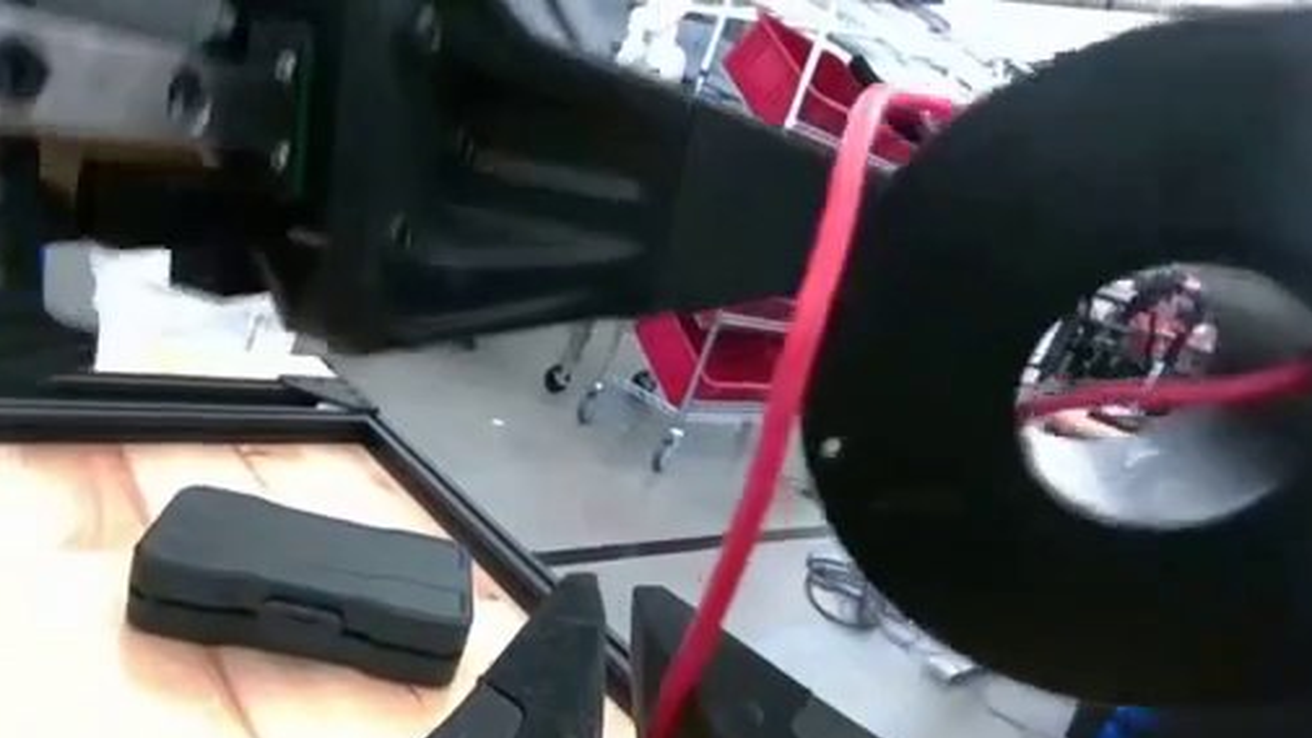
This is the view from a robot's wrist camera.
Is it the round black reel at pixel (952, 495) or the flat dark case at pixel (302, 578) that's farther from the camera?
The flat dark case.
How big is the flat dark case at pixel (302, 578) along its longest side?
About 15.4cm.
